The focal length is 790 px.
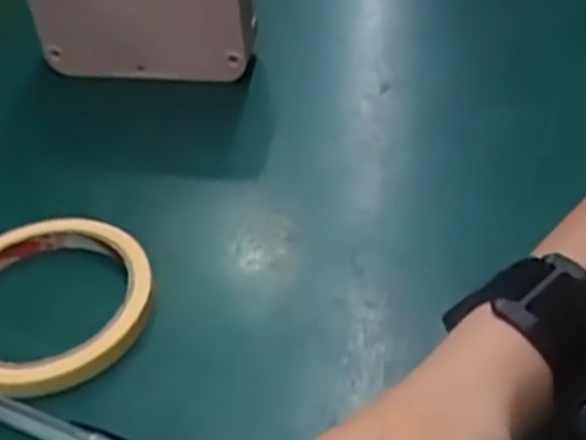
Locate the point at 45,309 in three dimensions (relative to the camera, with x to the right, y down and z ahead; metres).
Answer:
(-0.119, 0.043, 0.387)

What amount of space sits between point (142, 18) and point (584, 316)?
0.307m

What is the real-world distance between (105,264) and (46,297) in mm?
31

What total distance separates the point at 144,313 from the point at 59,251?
0.225 feet

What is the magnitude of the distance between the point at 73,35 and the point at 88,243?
0.159 m

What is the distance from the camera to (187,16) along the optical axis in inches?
17.77

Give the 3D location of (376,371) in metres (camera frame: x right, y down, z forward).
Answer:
(0.034, 0.062, 0.322)

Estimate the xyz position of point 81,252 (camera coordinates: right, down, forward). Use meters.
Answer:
(-0.103, 0.016, 0.392)

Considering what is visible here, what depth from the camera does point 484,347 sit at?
0.831 ft

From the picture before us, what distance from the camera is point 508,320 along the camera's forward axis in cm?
25.5

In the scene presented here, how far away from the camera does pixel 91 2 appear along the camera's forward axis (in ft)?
1.513

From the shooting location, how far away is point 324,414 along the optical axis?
12.15 inches

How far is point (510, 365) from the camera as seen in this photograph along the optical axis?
0.245 m

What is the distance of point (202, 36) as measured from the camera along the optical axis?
456 millimetres

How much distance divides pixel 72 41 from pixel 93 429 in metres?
0.266

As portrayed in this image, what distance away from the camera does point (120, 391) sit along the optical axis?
0.329m

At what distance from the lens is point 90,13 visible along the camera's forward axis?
0.467 meters
